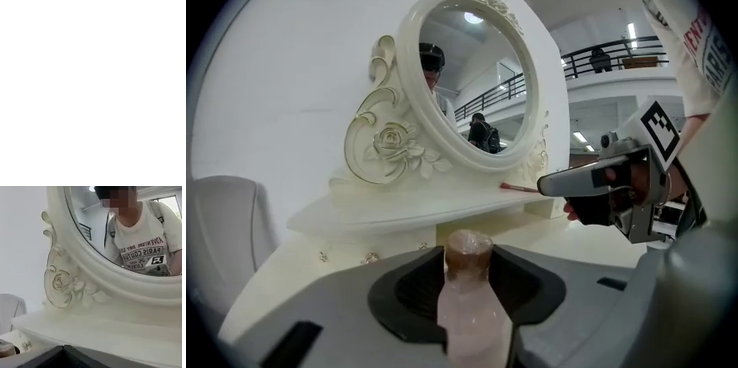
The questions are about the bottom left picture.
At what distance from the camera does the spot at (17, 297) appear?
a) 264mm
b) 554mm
b
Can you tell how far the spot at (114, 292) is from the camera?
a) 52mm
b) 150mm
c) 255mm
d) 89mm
c
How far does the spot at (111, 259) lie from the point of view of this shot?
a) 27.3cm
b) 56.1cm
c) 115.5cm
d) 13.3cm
a
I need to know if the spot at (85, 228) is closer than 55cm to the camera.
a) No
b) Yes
b
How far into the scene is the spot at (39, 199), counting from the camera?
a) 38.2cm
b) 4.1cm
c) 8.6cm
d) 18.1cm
a
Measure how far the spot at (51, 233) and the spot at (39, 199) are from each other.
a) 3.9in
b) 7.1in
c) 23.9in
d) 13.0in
b
